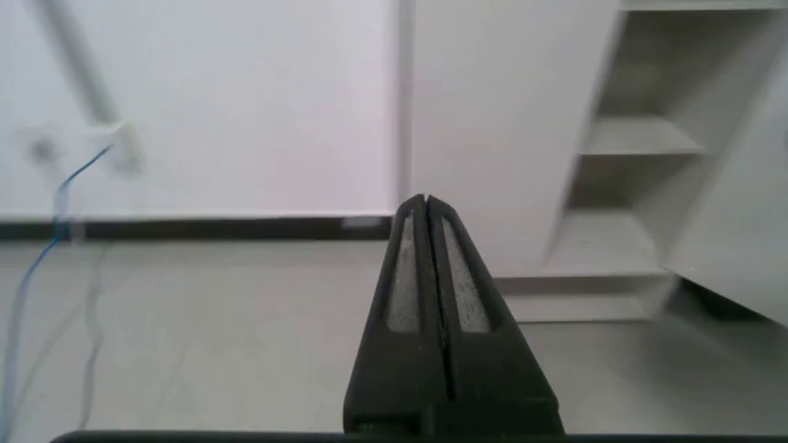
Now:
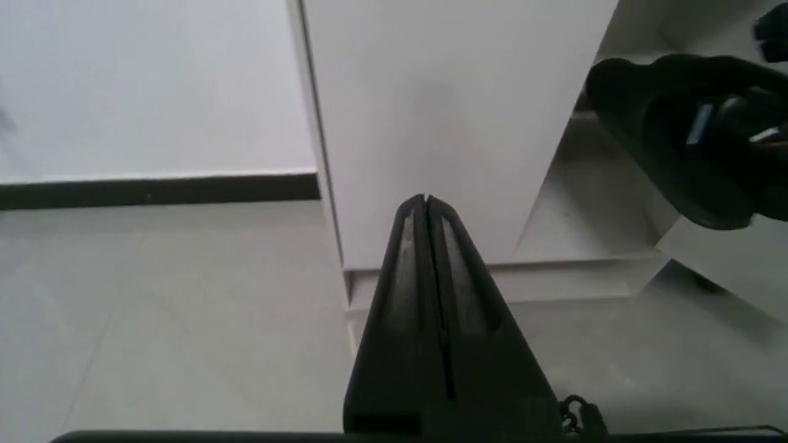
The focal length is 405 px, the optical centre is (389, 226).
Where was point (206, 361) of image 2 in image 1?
[284, 361]
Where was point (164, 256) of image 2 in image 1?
[246, 278]
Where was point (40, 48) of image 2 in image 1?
[187, 111]
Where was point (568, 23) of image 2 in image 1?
[580, 82]
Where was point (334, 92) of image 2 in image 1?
[425, 126]
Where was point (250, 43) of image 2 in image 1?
[340, 109]
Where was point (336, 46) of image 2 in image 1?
[432, 94]
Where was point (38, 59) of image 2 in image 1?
[183, 119]
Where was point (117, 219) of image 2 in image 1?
[207, 249]
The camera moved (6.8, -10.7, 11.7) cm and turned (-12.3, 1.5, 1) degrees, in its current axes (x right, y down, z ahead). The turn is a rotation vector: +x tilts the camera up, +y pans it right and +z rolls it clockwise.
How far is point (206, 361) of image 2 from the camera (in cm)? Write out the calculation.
Match in image 1: (284, 361)
Lens distortion: small
Without the rotation = (284, 361) rotated by (12.3, -1.5, -1) degrees = (279, 272)
Shift in y = 272 - 361 = -89 px
Pixels from centre = 272 - 226 = 46 px
Depth = (focal length × move down - pixels from centre × move ahead) / shift = (405 × (-10.7) - 46 × 11.7) / (-89) = (-4333.5 - 538.2) / (-89) = -4871.7 / (-89) = 54.7 cm
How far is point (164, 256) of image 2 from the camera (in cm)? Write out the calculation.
Match in image 1: (246, 278)
Lens distortion: small
Without the rotation = (246, 278) rotated by (12.3, -1.5, -1) degrees = (235, 193)
Shift in x = 235 - 164 = 71 px
Pixels from centre = 235 - 389 = -154 px
Depth = (focal length × move right - pixels from centre × move ahead) / shift = (405 × 6.8 - (-154) × 11.7) / 71 = (2754 - (-1801.8)) / 71 = 4555.8 / 71 = 64.2 cm
